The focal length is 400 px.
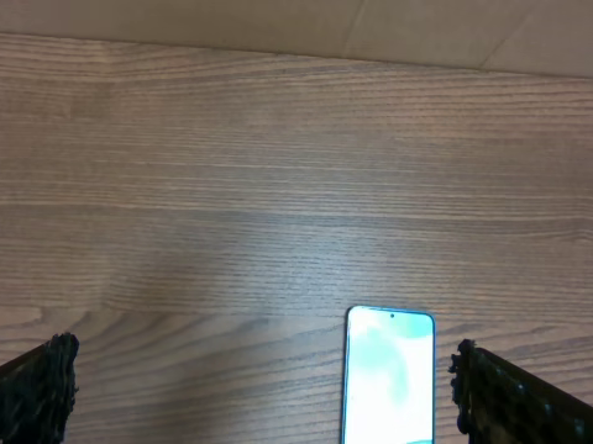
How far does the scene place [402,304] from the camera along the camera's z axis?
1.181 ft

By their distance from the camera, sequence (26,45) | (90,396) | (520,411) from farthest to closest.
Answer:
(26,45), (90,396), (520,411)

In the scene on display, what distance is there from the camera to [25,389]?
0.249 feet

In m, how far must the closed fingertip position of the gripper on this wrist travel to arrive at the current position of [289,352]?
0.25

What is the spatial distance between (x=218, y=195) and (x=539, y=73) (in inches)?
14.05

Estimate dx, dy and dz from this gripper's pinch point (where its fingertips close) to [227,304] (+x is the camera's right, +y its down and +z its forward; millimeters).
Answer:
(-51, 36, 244)

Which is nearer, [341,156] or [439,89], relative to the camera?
[341,156]

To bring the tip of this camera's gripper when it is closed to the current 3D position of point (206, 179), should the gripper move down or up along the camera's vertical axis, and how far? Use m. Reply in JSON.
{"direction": "up", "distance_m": 0.073}

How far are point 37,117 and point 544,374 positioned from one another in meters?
0.51

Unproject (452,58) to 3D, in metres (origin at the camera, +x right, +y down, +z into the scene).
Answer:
(0.155, -0.163, 0.410)

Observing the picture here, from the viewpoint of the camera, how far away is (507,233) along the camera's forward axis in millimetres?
389

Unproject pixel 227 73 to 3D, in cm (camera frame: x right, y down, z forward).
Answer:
(-6.7, -14.5, 38.6)

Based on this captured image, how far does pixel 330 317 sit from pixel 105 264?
0.20m

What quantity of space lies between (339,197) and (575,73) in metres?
0.29

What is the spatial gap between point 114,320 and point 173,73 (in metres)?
0.23

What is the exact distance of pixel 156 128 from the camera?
36.4 cm

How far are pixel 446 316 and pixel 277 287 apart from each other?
152mm

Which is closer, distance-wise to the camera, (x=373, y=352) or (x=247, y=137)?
(x=373, y=352)

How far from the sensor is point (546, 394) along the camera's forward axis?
0.07 metres

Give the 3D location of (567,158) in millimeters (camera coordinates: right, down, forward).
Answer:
(269, -63, 416)

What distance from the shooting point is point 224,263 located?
1.134 ft

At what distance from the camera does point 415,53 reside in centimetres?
40.3

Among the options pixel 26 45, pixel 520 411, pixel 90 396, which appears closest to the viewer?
pixel 520 411

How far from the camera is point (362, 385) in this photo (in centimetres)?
33.2

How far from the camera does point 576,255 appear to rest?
39.3cm

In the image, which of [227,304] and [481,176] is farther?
[481,176]

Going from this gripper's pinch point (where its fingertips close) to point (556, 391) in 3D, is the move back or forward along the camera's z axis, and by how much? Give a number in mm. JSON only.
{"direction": "back", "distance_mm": 22}
